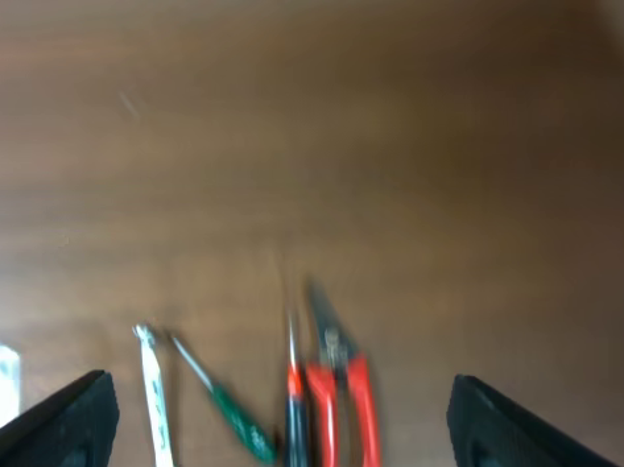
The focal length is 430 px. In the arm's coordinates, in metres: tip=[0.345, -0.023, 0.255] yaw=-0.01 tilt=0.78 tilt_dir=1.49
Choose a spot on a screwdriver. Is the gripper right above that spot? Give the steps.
Screwdriver: pixel (246, 426)
Spot straight below the gripper: (256, 391)
Offset right in the picture ≈ -0.008 m
Offset up in the picture ≈ -0.027 m
Picture right, in the arm's axes = (cos(yaw), sin(yaw)) = (cos(-0.01), sin(-0.01)) = (1.000, -0.010)
Picture up, in the arm's axes = (-sin(yaw), cos(yaw)) = (0.010, 1.000)
Move = offset right × picture right + offset up × picture up = -0.008 × (1.000, -0.010) + (-0.027) × (0.010, 1.000) = (-0.008, -0.027) m
New position = tip + move = (0.345, -0.023) + (-0.008, -0.027) = (0.337, -0.050) m
Length of the move = √((-0.008)² + (-0.027)²) = 0.028 m
Lined up (within 0.02 m)? 0.028 ≥ 0.02, so no
